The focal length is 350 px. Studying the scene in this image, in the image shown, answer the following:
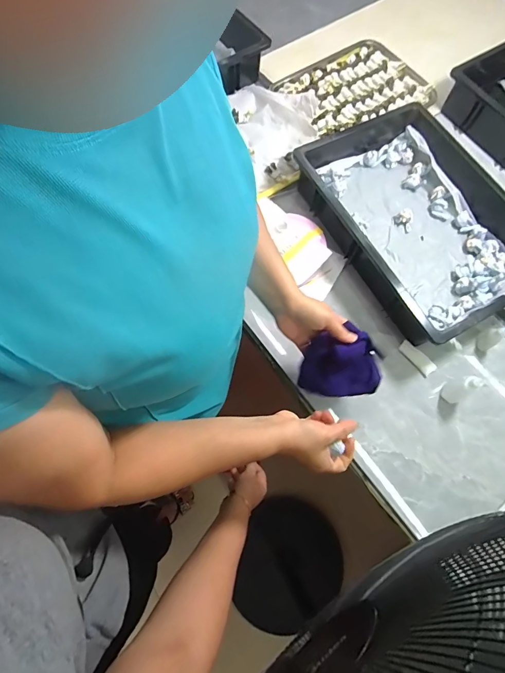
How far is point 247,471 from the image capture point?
57.1cm

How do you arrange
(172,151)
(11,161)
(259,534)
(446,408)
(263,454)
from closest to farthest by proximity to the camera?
(11,161) → (172,151) → (263,454) → (446,408) → (259,534)

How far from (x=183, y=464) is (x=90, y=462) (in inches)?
4.22

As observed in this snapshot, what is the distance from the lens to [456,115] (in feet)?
2.671

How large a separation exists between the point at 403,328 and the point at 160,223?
50.8cm

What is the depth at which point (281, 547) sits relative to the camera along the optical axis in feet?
3.729

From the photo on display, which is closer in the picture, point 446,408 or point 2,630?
point 2,630

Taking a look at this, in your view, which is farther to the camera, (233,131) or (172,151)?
(233,131)

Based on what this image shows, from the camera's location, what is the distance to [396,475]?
566 mm

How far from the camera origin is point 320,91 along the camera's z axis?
2.680 feet

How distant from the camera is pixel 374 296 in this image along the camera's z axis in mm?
654

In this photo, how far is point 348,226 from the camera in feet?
2.110

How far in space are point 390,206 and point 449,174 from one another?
0.466ft

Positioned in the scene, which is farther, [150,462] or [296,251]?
[296,251]

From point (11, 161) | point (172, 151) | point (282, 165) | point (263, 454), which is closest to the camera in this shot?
point (11, 161)

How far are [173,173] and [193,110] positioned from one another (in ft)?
0.216

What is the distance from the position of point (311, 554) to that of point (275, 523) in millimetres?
162

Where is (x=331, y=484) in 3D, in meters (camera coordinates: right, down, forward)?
(0.279, 0.522, 1.243)

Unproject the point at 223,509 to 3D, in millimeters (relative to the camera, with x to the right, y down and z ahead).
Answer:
(-42, 253, 513)

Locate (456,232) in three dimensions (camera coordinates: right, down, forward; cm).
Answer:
(41.4, -21.0, 71.3)

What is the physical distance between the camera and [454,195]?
2.340 feet

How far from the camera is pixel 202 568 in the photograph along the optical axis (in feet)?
1.307

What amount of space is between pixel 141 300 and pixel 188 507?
3.822ft
